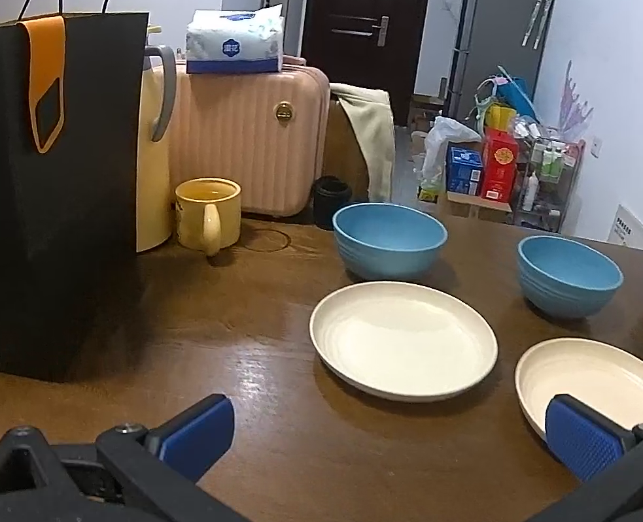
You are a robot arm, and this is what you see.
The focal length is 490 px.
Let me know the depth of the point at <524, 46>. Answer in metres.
2.838 metres
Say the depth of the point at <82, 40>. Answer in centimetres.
38.4 centimetres
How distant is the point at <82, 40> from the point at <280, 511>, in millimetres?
440 millimetres
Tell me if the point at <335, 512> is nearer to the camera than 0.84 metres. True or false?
True
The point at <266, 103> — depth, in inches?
27.6 inches
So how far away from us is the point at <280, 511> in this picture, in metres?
0.334 metres
